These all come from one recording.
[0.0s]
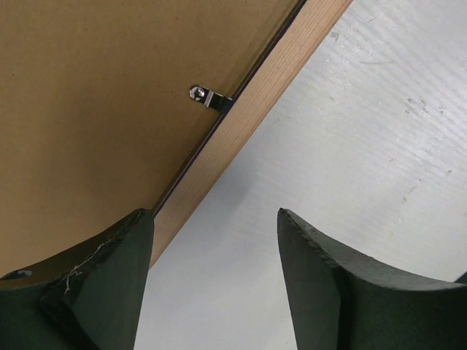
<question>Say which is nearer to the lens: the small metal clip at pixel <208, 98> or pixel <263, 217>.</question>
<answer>small metal clip at pixel <208, 98></answer>
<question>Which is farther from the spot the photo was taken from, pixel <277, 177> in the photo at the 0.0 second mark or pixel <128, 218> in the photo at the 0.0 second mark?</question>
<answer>pixel <277, 177> in the photo at the 0.0 second mark</answer>
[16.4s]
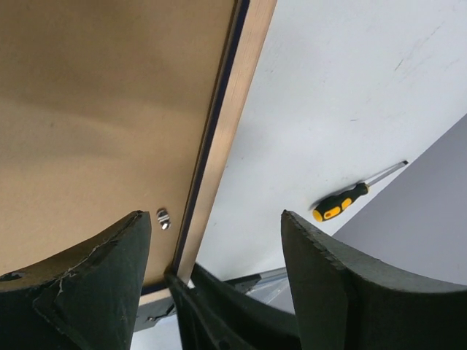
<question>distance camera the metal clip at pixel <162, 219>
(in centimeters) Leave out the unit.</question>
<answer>23.9</answer>
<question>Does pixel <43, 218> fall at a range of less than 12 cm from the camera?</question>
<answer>No</answer>
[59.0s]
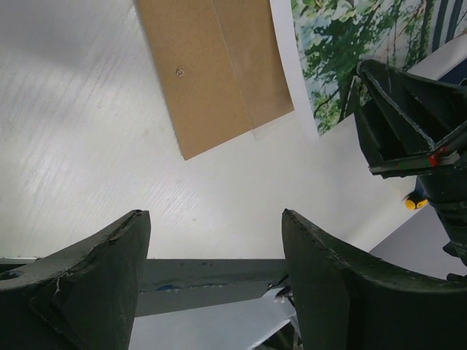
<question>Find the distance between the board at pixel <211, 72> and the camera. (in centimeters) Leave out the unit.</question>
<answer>19.6</answer>
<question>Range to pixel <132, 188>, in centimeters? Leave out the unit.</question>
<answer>23.6</answer>
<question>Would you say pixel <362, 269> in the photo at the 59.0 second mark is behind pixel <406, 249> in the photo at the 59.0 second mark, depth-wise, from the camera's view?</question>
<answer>No</answer>
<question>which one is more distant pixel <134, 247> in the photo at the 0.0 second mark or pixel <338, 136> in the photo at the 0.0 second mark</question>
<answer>pixel <338, 136> in the photo at the 0.0 second mark</answer>
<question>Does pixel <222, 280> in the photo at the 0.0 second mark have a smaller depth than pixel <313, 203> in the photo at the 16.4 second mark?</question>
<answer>Yes</answer>
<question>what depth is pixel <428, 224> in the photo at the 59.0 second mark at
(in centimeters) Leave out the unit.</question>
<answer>75.3</answer>
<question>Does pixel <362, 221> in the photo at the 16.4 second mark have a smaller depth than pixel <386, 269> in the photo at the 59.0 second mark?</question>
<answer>No</answer>
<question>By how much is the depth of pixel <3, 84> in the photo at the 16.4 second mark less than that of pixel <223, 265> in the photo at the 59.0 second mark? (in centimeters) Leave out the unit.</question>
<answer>27.8</answer>
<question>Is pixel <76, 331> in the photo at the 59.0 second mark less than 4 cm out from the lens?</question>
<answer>No</answer>
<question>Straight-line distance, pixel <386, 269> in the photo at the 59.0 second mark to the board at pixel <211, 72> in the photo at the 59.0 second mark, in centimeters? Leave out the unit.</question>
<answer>15.5</answer>
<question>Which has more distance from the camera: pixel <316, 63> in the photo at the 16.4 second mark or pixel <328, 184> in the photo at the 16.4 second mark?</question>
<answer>pixel <328, 184> in the photo at the 16.4 second mark</answer>
